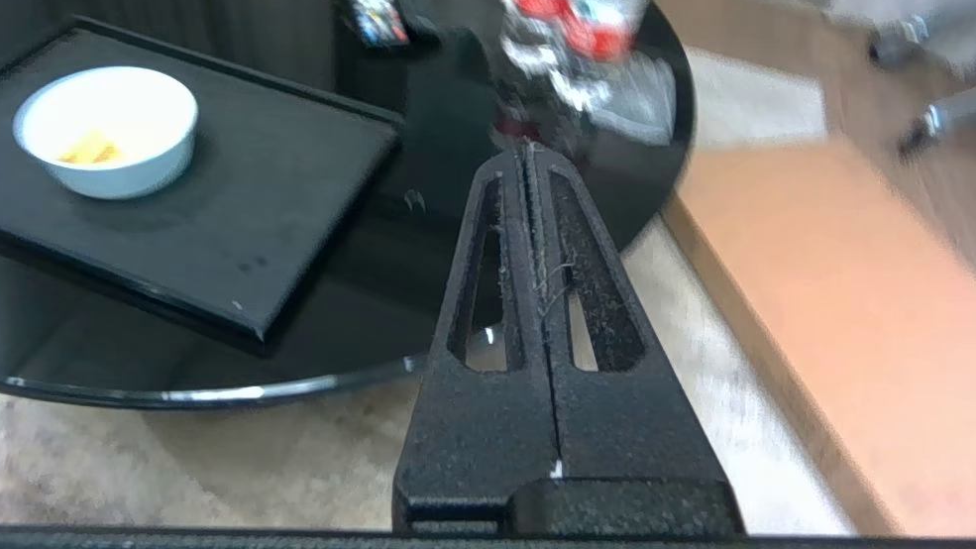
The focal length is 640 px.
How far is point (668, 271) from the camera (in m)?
1.097
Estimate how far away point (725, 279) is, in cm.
106.1
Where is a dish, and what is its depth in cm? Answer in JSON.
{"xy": [106, 130], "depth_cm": 51.3}
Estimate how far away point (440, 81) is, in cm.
66.2
